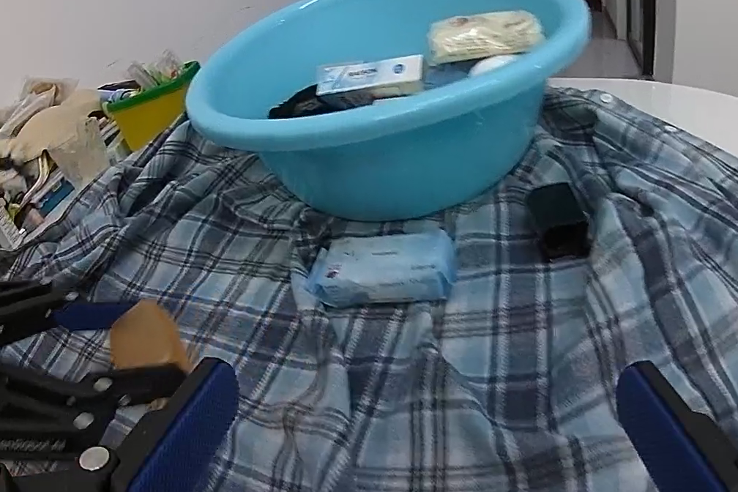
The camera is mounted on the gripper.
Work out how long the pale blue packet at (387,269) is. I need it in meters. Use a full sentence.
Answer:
The estimated length of the pale blue packet at (387,269) is 0.088 meters.
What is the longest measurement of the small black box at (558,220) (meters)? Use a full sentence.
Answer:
The estimate for the length of the small black box at (558,220) is 0.045 meters.
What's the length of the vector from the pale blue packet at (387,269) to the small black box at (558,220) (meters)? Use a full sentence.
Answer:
In the real scene, the pale blue packet at (387,269) and the small black box at (558,220) are separated by 0.101 meters, point to point.
